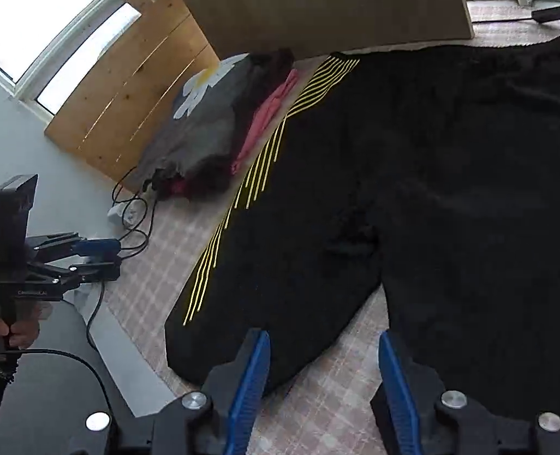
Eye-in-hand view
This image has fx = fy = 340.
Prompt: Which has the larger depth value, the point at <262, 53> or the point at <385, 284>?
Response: the point at <262, 53>

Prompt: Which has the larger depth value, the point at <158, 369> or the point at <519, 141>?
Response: the point at <158, 369>

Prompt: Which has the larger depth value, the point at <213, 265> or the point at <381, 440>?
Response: the point at <213, 265>

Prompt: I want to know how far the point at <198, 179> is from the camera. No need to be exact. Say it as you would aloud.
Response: four hundred fifty-nine millimetres

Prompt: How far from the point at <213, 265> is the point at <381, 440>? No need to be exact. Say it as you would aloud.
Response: two hundred sixty millimetres

